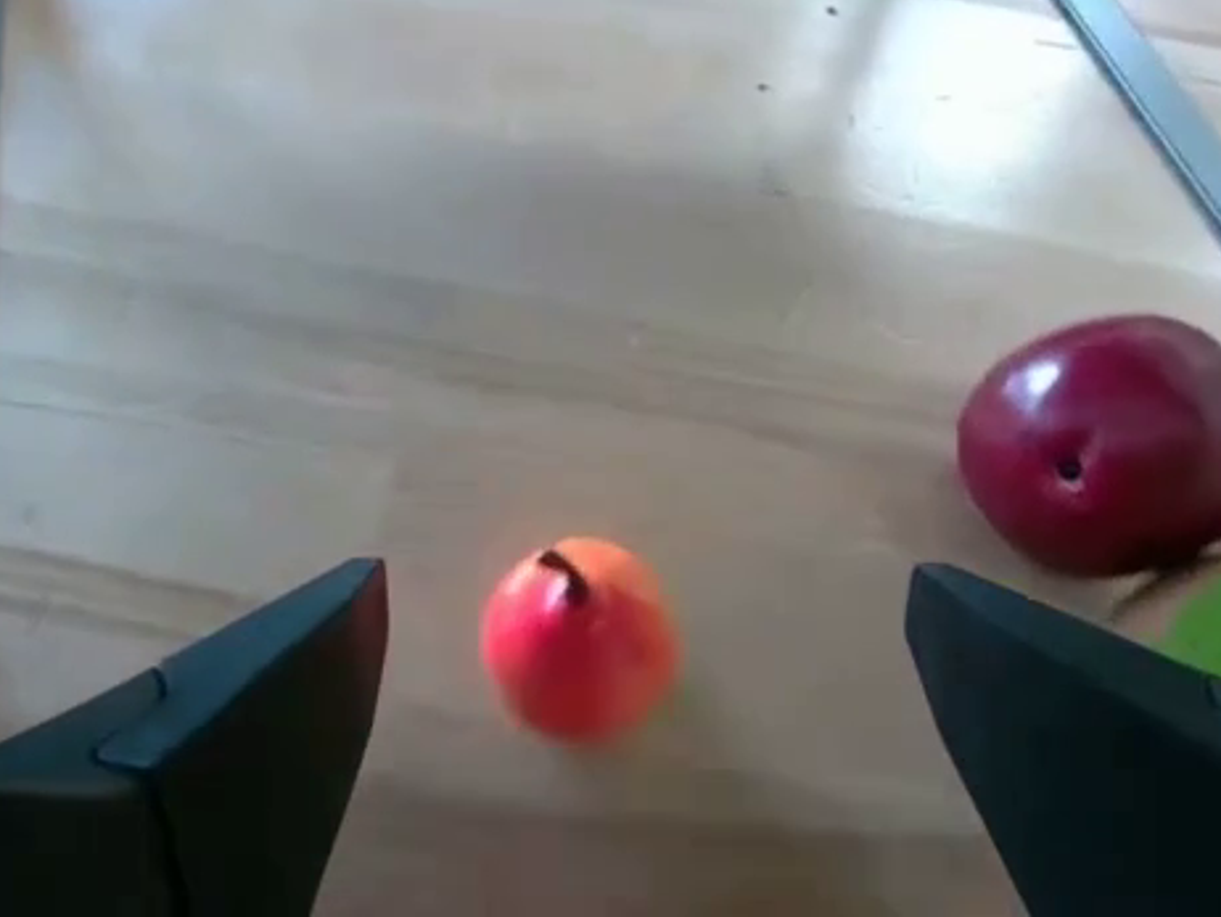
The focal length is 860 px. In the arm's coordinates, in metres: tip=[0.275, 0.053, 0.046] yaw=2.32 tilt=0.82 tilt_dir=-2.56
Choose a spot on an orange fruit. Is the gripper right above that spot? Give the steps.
Orange fruit: at (577, 638)
Spot straight below the gripper: (611, 636)
Error right in the image ≈ -0.004 m
Error up in the image ≈ 0.000 m
Image right, in the arm's axes = (cos(yaw), sin(yaw)) = (cos(2.32), sin(2.32)) = (-0.681, 0.732)
Image up, in the arm's axes = (-sin(yaw), cos(yaw)) = (-0.732, -0.681)
Move = error right * image right + error up * image up = -0.004 * (-0.681, 0.732) + 0.000 * (-0.732, -0.681) = (0.003, -0.003) m
New position = tip + move = (0.275, 0.053) + (0.003, -0.003) = (0.278, 0.050) m
Distance to move = sqrt(0.003^2 + (-0.003)^2) = 0.004 m
Lined up (within 0.02 m)? 0.004 < 0.02, so yes
